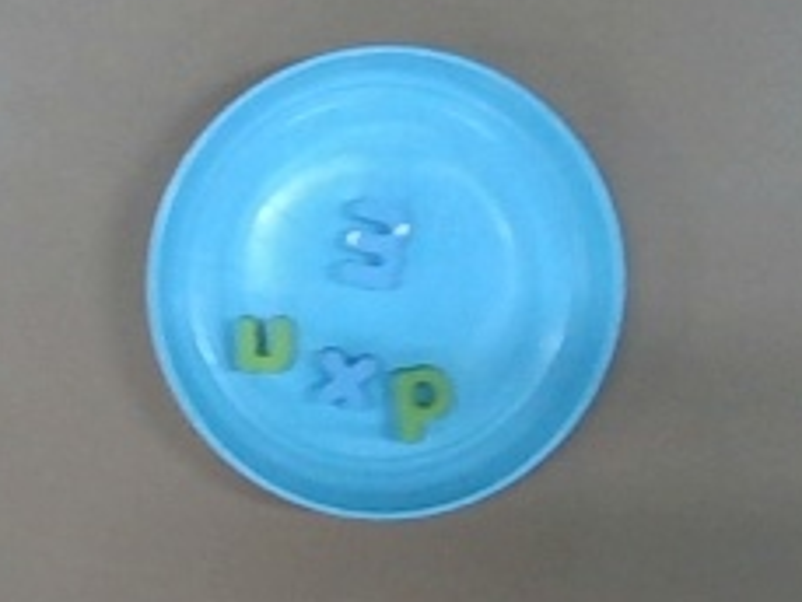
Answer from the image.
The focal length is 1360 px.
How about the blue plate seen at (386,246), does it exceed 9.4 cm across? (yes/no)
Yes.
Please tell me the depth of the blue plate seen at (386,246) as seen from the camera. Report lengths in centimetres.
59.0 cm.
